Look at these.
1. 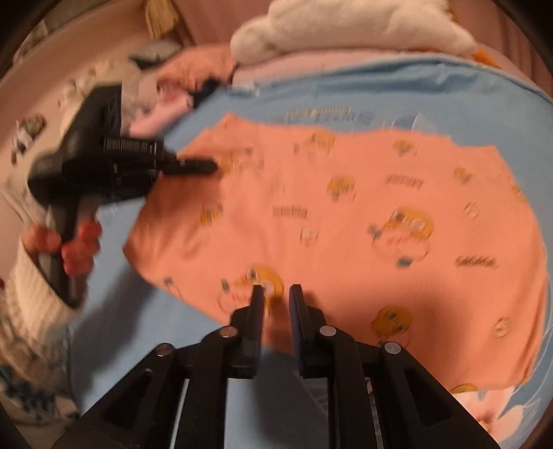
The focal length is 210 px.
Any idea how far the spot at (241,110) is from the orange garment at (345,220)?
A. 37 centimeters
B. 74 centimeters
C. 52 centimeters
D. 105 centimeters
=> A
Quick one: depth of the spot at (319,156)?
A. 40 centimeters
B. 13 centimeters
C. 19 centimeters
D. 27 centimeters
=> C
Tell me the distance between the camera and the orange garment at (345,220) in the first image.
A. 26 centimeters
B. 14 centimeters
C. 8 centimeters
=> B
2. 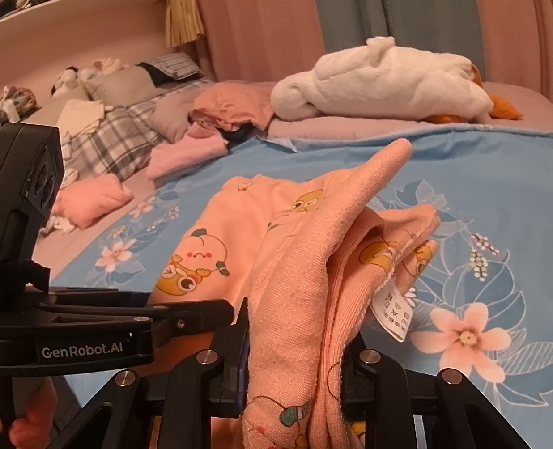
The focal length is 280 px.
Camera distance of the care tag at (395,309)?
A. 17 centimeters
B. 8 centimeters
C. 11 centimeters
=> C
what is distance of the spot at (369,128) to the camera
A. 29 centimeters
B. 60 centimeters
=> B
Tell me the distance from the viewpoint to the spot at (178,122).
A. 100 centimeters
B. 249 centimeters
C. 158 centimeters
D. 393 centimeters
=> A
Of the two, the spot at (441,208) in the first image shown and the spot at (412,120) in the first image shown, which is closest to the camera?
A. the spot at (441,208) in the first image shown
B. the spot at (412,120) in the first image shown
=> A
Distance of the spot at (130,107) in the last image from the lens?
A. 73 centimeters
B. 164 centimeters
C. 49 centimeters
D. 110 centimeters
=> D
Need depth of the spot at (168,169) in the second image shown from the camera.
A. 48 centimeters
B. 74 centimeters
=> B
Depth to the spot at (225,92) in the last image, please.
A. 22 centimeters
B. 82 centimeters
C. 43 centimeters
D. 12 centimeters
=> B
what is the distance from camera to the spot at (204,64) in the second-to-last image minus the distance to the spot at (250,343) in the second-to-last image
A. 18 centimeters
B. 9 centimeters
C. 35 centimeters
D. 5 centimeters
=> C
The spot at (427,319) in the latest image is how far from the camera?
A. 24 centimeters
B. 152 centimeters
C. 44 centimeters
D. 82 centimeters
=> A
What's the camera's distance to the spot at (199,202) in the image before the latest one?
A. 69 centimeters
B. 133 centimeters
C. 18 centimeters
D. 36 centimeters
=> C
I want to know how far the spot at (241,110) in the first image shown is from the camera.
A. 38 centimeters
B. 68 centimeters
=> A
